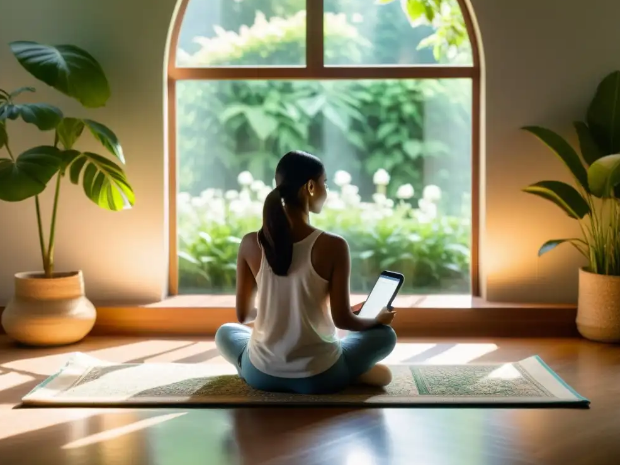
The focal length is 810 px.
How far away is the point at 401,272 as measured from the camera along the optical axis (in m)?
4.98

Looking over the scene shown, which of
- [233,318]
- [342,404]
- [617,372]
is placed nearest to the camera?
[342,404]

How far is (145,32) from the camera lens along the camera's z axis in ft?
15.5

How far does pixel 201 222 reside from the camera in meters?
5.01

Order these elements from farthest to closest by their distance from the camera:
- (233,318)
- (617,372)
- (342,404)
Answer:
(233,318) > (617,372) > (342,404)

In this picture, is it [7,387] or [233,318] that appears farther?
[233,318]

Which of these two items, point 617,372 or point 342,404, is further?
point 617,372

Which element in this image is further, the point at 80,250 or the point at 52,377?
the point at 80,250

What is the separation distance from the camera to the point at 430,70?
4.88m

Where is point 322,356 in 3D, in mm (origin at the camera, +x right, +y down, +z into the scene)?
(50, 493, 3241)

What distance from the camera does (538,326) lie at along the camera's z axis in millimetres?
4612

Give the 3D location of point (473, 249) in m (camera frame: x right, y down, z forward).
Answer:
(1.00, 0.10, 4.95)

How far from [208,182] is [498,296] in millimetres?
1882

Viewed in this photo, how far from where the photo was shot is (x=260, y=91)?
496cm

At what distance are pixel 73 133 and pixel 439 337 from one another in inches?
91.2

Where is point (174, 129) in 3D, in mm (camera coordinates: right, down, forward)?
(-826, -630, 4975)

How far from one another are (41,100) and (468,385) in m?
2.94

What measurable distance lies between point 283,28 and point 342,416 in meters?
2.63

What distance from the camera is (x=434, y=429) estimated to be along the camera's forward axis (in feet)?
9.72

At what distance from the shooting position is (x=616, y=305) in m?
4.31

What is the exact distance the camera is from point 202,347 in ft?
14.3

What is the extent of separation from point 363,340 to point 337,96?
6.72ft

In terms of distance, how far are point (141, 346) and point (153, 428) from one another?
1.43 m
